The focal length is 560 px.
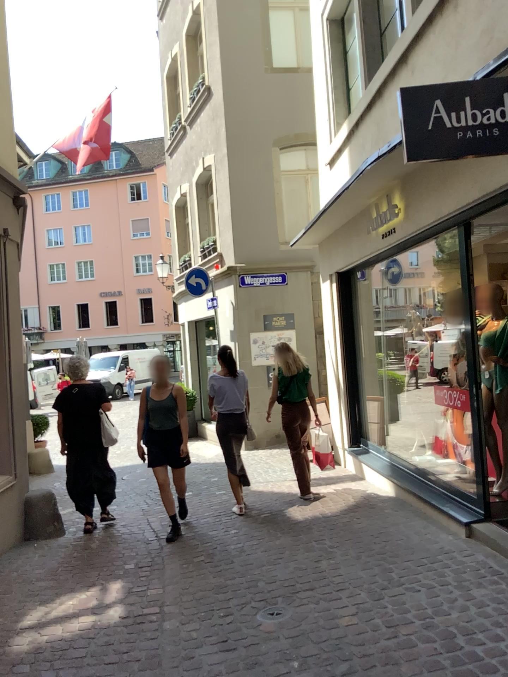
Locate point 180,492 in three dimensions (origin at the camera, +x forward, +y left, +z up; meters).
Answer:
(4.88, 0.65, -1.35)

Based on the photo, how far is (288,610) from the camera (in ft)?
10.4

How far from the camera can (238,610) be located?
327 centimetres

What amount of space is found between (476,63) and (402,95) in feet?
3.07

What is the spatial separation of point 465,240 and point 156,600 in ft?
10.6

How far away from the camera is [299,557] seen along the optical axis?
4027 mm

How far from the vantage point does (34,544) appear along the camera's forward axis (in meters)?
4.95

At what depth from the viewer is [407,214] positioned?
463cm

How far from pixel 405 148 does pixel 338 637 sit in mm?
2462

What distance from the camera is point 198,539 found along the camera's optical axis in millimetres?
4805

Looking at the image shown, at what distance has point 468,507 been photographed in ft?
14.1

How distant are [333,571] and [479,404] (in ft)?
5.08

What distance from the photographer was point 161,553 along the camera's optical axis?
4.58 m

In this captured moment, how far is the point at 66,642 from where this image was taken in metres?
2.99

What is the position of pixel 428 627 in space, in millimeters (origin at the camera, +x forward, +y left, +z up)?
(2814, -868, -1452)

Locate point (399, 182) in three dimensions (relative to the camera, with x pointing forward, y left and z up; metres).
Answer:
(4.51, -1.16, 1.23)
